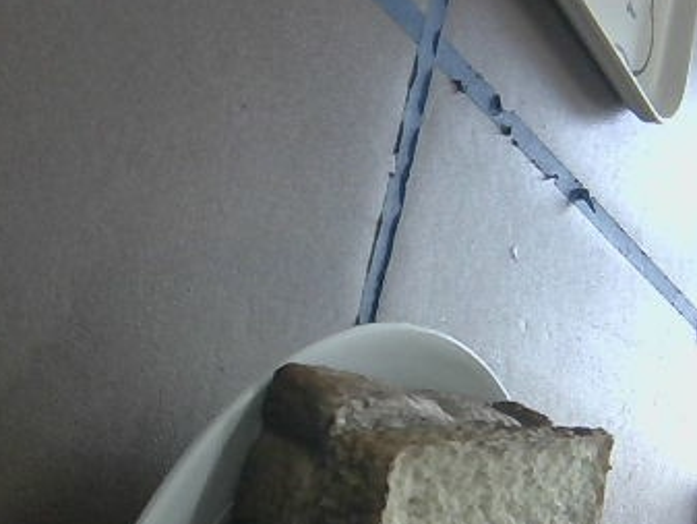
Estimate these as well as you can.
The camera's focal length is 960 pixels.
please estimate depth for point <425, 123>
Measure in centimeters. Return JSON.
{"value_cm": 28.4}
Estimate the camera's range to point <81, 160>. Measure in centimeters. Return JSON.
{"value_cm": 18.7}
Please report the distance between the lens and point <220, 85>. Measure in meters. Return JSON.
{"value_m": 0.217}
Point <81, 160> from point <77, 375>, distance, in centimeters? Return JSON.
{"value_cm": 4.2}
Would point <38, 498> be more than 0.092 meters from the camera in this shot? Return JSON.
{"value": true}
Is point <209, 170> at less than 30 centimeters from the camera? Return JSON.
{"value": true}
